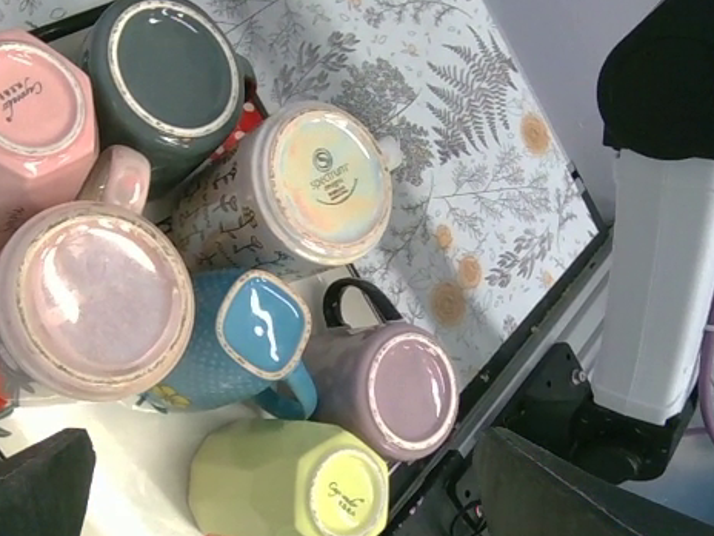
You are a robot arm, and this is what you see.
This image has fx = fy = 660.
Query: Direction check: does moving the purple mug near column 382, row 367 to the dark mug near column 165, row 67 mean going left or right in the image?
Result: Left
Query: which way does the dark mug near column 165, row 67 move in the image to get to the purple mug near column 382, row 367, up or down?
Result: Down
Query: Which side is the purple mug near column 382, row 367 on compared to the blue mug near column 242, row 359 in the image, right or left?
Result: Right
